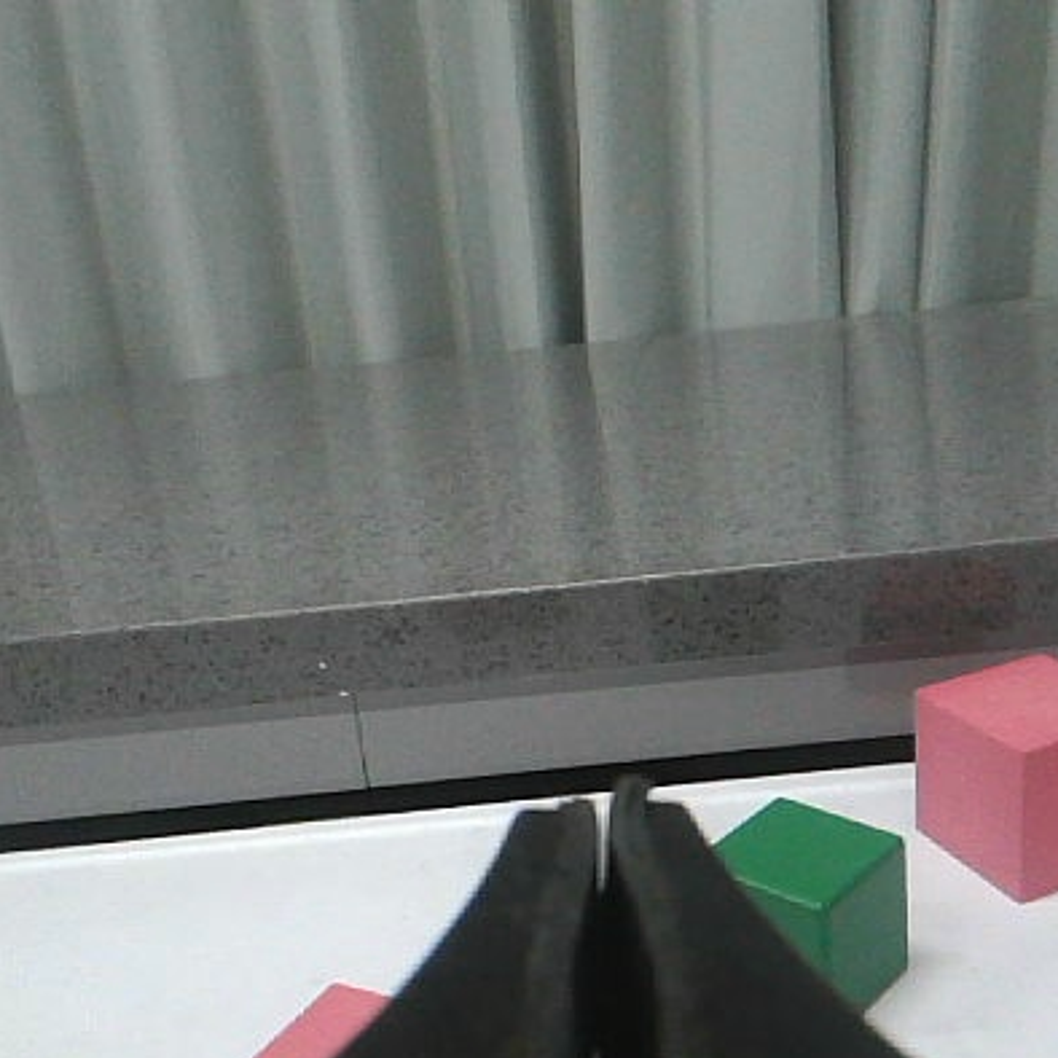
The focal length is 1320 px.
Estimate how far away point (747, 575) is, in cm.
52.3
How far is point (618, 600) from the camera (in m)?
0.53
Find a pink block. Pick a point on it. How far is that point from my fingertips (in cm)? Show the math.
Where the fingertips would meet: at (593, 966), depth ~ 11.6 cm
Pink block: at (1040, 753), depth ~ 43.9 cm
Forward = object depth - fingertip depth = 43.9 - 11.6 = 32.3 cm
Right of the fingertips ~ 14.7 cm
Down from the fingertips ~ 2.1 cm
Straight-line distance = sqrt(forward**2 + right**2 + down**2) = sqrt(32.3**2 + 14.7**2 + 2.1**2) = 35.5 cm
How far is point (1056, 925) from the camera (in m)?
0.44
